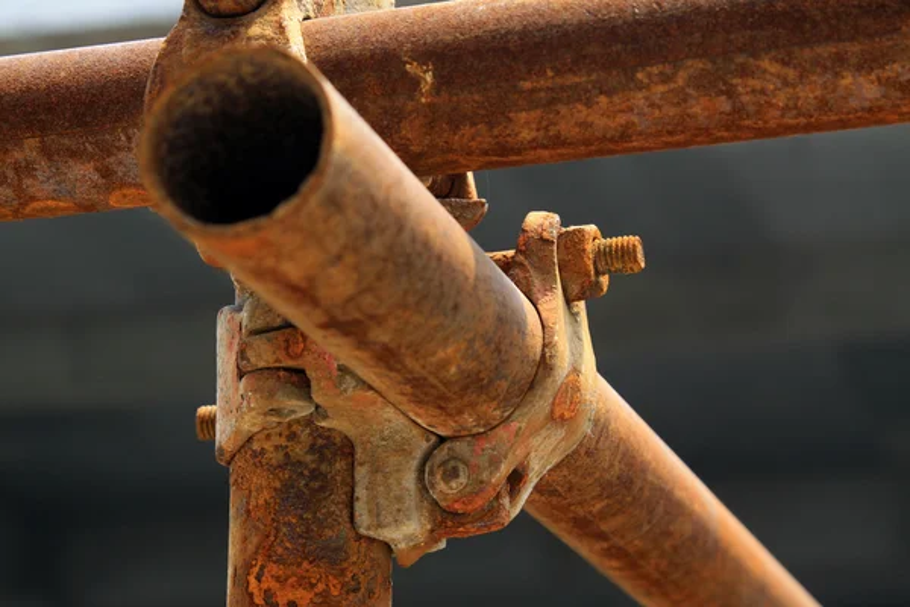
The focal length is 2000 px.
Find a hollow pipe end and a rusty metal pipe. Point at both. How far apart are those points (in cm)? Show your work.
Hollow pipe end: pixel (235, 138), depth ≈ 47.9 cm
Rusty metal pipe: pixel (342, 237), depth ≈ 45.0 cm
Gap in the image plane ≈ 3.7 cm
Depth gap = 47.9 - 45.0 = 2.9 cm
Total distance = √(gap in the image plane² + depth gap²) = √(3.7² + 2.9²) = 4.7 cm
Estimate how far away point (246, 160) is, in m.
0.476
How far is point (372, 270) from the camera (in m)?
0.466
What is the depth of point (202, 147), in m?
0.467
